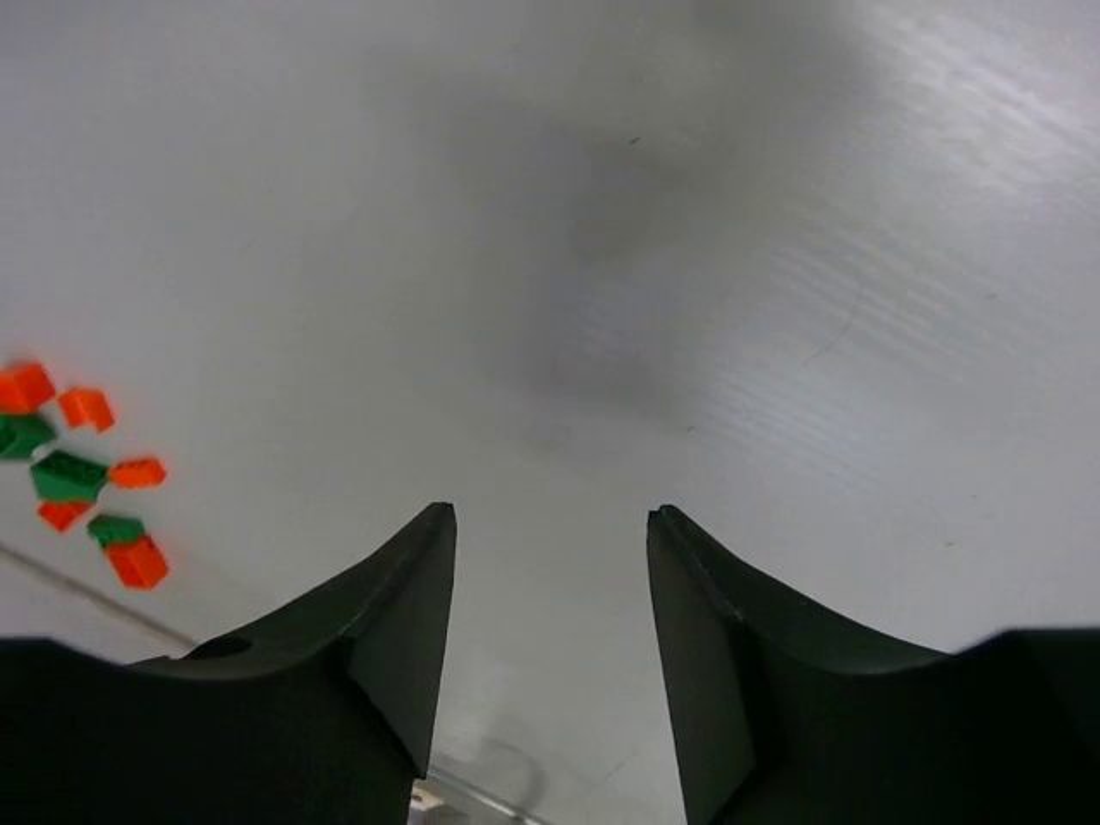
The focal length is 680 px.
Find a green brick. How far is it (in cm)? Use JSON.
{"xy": [66, 476], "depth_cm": 29.3}
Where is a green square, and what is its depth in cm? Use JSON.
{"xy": [109, 528], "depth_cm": 31.1}
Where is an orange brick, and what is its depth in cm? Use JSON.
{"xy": [24, 382], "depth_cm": 27.2}
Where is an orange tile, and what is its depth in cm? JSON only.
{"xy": [134, 473], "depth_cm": 28.9}
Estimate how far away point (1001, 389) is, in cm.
18.4
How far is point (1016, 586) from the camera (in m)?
0.214
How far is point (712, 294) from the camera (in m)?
0.191
